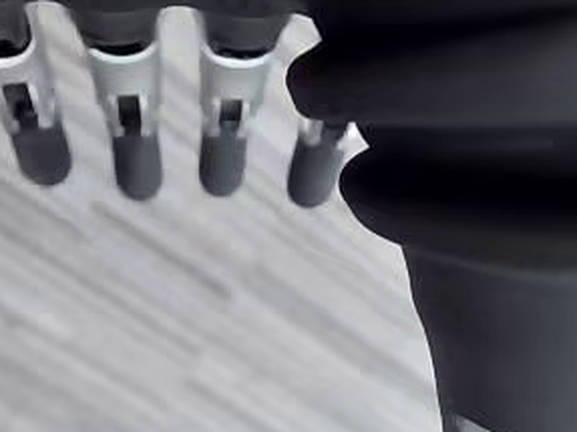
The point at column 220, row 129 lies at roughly 19.0 centimetres from the camera.
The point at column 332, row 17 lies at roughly 7.4 centimetres from the camera.
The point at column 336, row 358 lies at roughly 67.6 centimetres from the camera.
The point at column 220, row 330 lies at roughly 61.1 centimetres from the camera.
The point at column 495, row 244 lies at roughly 7.2 centimetres from the camera.
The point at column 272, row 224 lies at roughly 65.2 centimetres from the camera.
